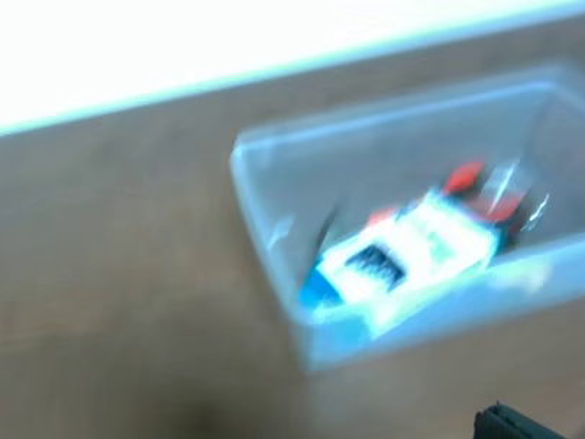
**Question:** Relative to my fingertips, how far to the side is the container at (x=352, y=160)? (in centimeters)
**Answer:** That's 10 centimeters right.

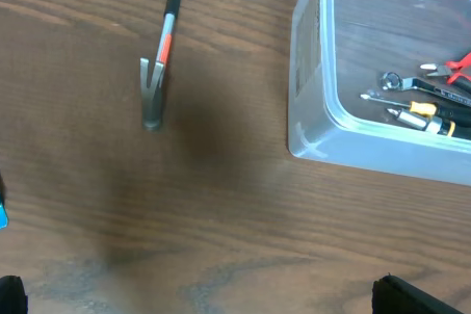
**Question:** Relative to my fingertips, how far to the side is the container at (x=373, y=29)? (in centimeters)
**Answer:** That's 17 centimeters right.

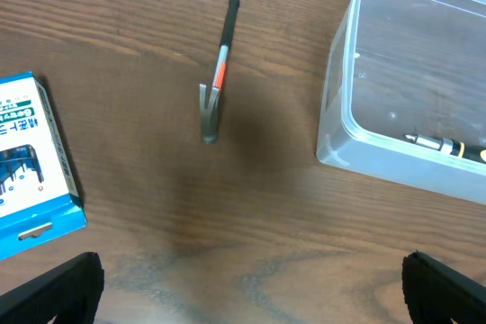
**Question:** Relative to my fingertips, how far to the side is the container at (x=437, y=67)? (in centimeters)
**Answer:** That's 22 centimeters right.

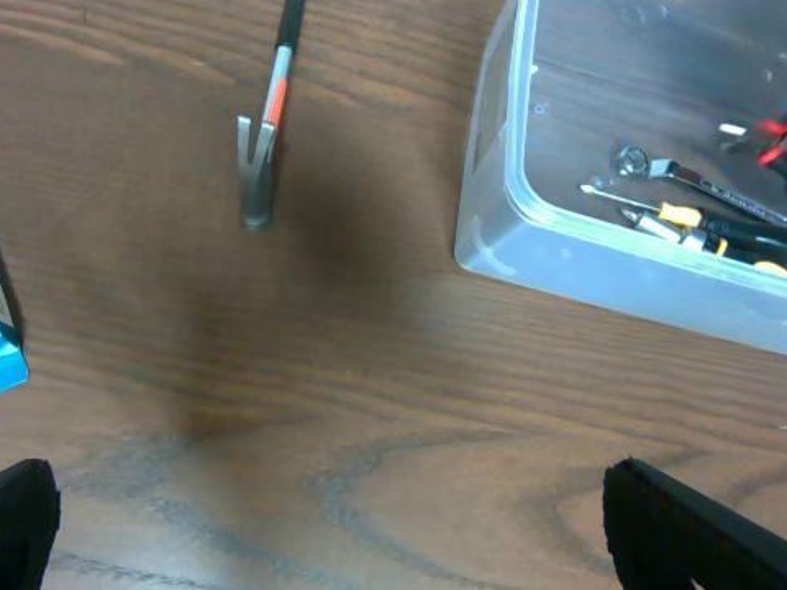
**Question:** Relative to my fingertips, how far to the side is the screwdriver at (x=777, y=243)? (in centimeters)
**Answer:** That's 26 centimeters right.

